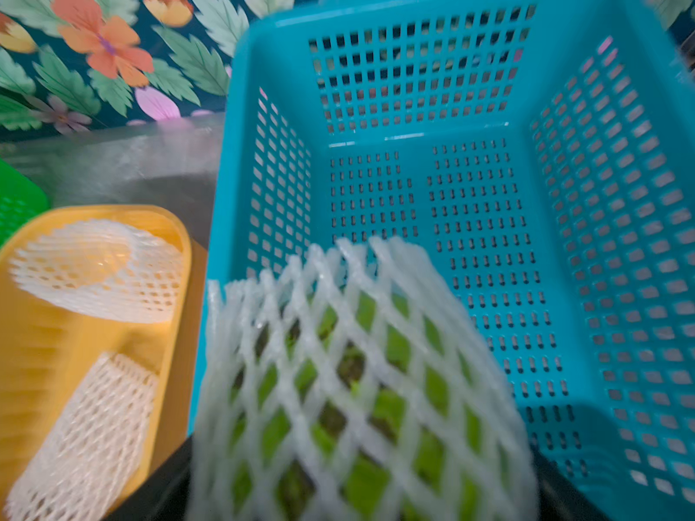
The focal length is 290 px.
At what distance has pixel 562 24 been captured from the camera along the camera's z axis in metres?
0.208

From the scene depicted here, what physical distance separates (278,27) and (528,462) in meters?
0.255

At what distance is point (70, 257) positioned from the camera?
186 millimetres

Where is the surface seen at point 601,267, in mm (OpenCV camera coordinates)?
(174, 5, 200)

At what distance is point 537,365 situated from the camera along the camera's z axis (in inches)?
8.50

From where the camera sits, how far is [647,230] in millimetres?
169

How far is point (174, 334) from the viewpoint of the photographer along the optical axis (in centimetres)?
18.9

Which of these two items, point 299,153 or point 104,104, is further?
point 104,104

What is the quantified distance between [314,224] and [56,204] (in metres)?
0.298

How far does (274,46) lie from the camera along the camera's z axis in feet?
0.688

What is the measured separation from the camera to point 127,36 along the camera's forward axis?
0.262 m

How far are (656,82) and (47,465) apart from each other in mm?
443

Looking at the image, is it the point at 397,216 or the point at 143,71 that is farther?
the point at 143,71

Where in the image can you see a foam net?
(359, 396)

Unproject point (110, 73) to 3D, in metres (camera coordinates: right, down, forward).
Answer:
(-0.240, -0.178, 0.291)

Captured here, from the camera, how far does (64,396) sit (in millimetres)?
250

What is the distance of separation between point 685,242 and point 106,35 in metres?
0.449

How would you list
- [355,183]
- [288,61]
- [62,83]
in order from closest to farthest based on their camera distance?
[288,61] < [355,183] < [62,83]
